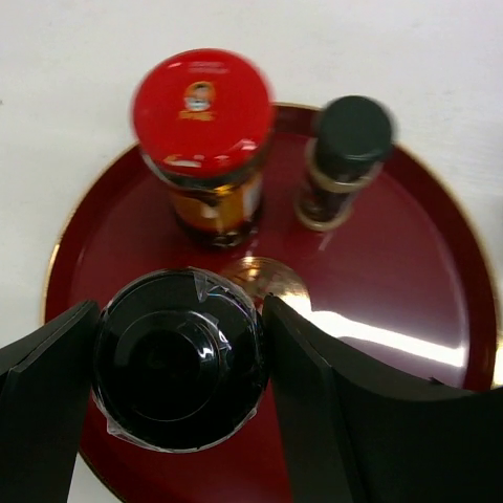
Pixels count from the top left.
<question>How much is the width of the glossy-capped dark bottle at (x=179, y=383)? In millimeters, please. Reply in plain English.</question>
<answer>To grasp the glossy-capped dark bottle at (x=179, y=383), the gripper must open about 53 millimetres.</answer>
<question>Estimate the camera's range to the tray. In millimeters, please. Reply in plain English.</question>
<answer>Measured from the camera, the tray is 287 millimetres away.</answer>
